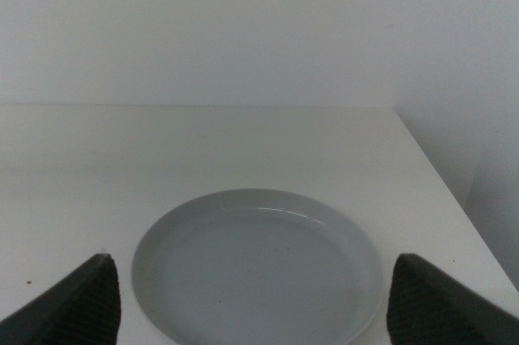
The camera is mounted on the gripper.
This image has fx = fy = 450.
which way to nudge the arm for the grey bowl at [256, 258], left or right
right
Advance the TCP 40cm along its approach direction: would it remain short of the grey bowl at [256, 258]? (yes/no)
no
